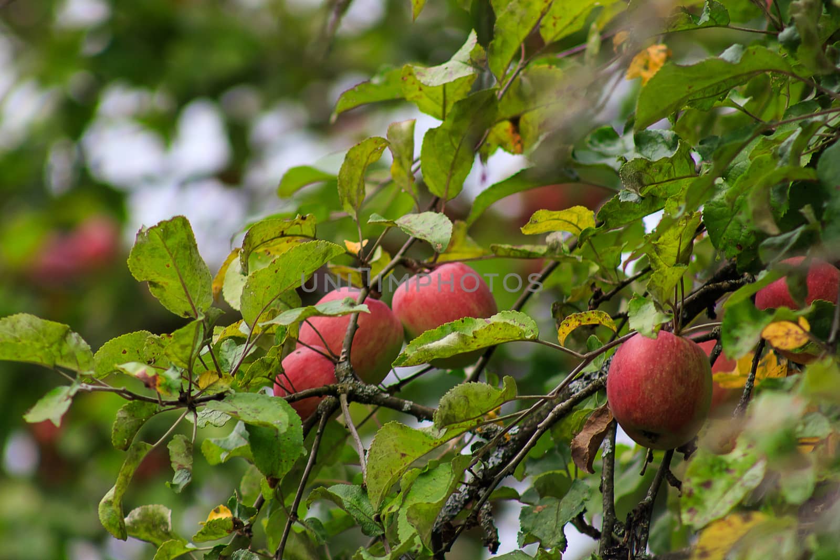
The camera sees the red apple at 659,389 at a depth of 29.9 in.
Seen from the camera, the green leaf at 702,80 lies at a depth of 27.4 in.
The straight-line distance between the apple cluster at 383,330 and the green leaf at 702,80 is 13.0 in.
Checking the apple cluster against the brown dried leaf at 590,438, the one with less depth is the brown dried leaf.
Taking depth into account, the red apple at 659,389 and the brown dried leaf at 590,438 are 2.6 in apart.
